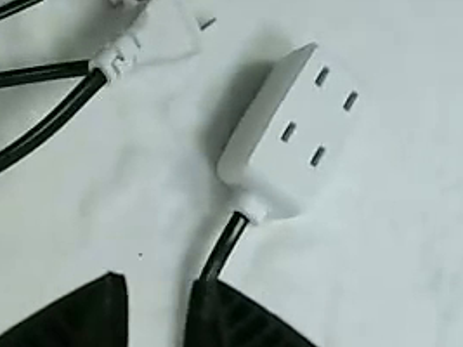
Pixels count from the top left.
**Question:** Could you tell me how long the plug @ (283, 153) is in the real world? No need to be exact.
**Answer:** ~2 in

